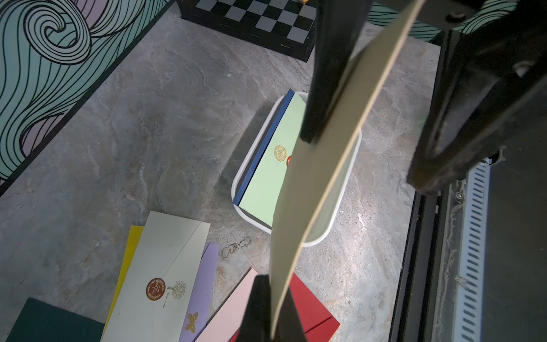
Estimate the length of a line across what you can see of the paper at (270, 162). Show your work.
Real size ≈ 19.4 cm
Edge pixels: (255, 216), (289, 102)
Apparent size = √((289 − 255)² + (216 − 102)²) = 119 px
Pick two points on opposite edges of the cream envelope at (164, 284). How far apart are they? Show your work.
Real size ≈ 11.1 cm
Edge pixels: (127, 273), (191, 293)
Apparent size = √((191 − 127)² + (293 − 273)²) = 67 px
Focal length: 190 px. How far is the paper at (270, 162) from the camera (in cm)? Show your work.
Distance from the camera = focal length × real size ÷ apparent size = 190 × 19.4 ÷ 119 = 31.0 cm
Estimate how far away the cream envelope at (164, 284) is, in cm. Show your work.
Distance from the camera = focal length × real size ÷ apparent size = 190 × 11.1 ÷ 67 = 31.5 cm
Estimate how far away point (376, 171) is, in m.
0.380
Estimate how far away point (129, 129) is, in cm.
40.0
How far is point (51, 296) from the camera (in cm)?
30.2
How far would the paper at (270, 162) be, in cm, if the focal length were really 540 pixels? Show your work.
Distance from the camera = focal length × real size ÷ apparent size = 540 × 19.4 ÷ 119 = 88.0 cm
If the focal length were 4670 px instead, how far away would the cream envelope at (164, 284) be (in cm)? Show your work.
Distance from the camera = focal length × real size ÷ apparent size = 4670 × 11.1 ÷ 67 = 773.7 cm
